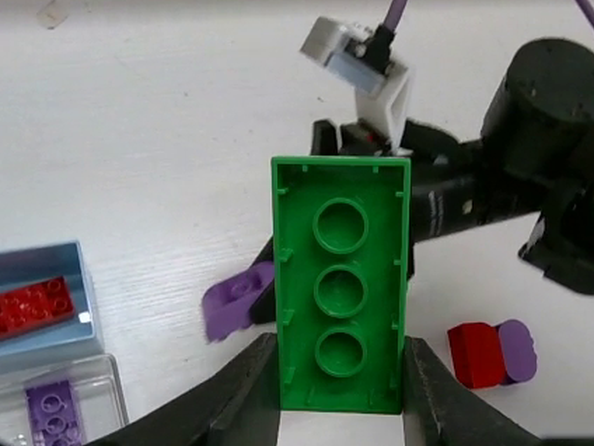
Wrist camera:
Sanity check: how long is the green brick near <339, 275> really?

Approximately 7cm

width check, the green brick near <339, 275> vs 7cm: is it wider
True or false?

False

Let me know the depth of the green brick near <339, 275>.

Approximately 14cm

